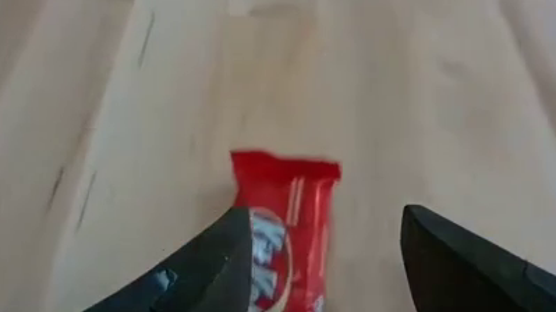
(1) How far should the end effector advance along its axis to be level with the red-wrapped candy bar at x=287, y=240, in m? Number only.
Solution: 0.023
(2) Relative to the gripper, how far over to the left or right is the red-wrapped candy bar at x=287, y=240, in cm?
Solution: left by 1.3
